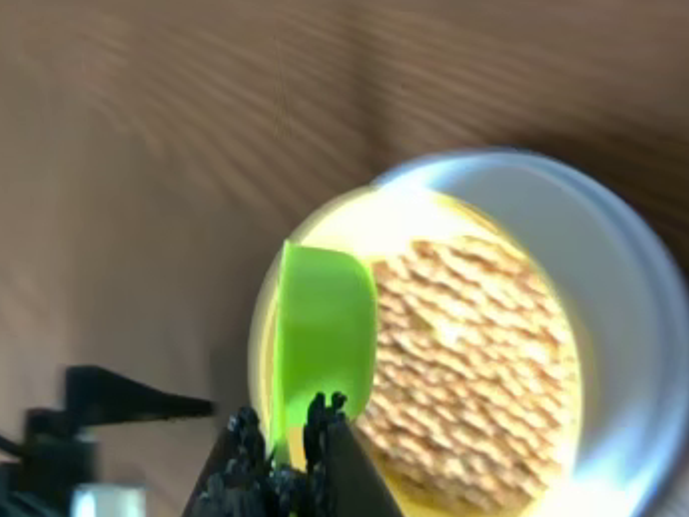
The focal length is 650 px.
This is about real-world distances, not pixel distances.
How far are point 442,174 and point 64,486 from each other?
186mm

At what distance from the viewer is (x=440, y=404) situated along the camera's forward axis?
0.235 meters

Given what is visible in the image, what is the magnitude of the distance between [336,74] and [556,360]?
0.678ft

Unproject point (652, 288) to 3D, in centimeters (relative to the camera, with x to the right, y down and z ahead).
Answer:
(9.5, 0.9, 21.4)

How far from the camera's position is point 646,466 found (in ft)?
0.715

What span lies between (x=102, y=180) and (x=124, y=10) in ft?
0.478

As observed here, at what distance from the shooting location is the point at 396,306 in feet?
0.812

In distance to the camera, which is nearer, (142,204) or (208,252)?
(208,252)

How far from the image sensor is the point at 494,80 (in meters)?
0.292

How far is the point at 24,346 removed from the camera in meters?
0.573

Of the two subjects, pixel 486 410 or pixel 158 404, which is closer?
pixel 486 410

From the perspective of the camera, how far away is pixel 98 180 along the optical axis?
0.516 metres

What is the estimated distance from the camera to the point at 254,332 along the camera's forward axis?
0.375 metres

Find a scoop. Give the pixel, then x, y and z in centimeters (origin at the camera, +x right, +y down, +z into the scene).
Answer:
(322,334), at (-0.4, 1.2, 10.1)

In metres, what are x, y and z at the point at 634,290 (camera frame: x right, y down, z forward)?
(0.089, 0.010, 0.212)

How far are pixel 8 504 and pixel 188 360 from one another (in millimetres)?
173

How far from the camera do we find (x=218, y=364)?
0.392m

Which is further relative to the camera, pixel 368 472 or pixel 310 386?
pixel 310 386
